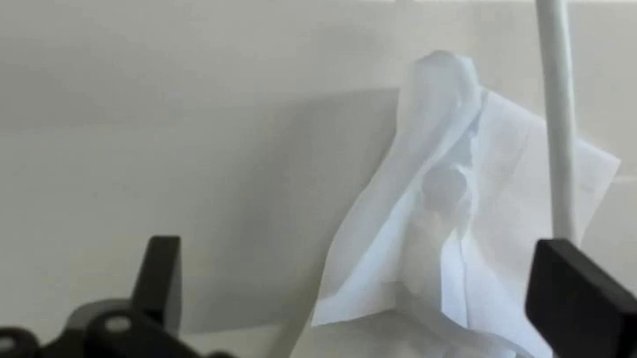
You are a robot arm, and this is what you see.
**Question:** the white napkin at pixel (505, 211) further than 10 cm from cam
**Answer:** Yes.

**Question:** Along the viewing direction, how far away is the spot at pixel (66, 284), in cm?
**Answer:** Looks like 28.2 cm.

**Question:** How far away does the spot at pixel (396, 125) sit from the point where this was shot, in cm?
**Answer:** The camera is 30.5 cm from the spot at pixel (396, 125).

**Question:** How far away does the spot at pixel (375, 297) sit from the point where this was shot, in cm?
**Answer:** I'd say 33.3 cm.

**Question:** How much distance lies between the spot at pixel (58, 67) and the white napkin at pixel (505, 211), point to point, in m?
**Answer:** Approximately 0.222 m.

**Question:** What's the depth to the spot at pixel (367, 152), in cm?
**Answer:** 30.5 cm from the camera.

